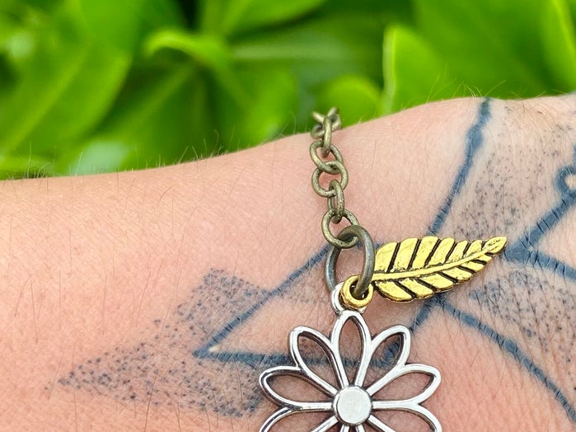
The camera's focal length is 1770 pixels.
In camera coordinates, the bracelet has a depth of 0.204 m.
Going straight from the bracelet located at (x=362, y=371) to the gold leaf charm located at (x=429, y=264) covers 0.015 m.
The true width of the gold leaf charm located at (x=429, y=264) is 0.007 m.
The distance from the camera to the brass chain located at (x=337, y=206) comes out to 0.209 m.
